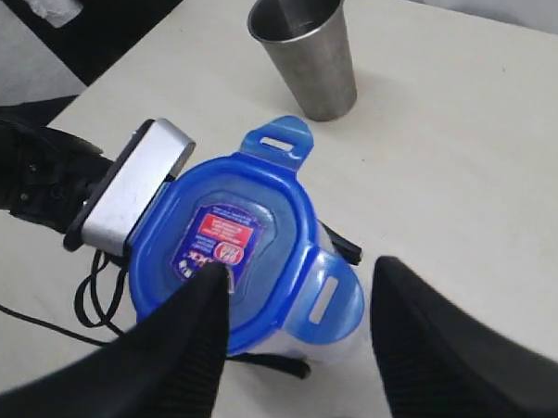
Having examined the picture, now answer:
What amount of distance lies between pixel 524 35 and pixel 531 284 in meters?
0.27

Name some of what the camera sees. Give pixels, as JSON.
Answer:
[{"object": "blue lid", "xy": [234, 236]}]

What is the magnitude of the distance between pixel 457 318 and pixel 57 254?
52.4 cm

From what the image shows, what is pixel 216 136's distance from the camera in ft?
1.76

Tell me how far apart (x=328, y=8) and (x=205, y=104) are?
213 millimetres

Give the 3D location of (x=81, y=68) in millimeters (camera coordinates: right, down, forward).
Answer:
(-331, -236, 765)

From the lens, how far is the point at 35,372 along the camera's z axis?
17.86 inches

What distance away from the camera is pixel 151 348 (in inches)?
2.96

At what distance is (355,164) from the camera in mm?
447

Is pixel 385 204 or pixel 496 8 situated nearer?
pixel 385 204

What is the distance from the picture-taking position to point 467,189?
0.39 m

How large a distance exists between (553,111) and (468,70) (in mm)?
92

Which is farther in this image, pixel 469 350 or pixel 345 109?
pixel 345 109

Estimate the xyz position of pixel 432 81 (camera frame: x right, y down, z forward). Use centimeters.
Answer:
(15.9, -13.3, 46.8)

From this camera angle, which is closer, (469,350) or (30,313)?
(469,350)

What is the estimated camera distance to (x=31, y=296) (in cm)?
50.6

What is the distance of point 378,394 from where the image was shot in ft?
1.11

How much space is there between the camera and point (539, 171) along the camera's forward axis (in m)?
0.38
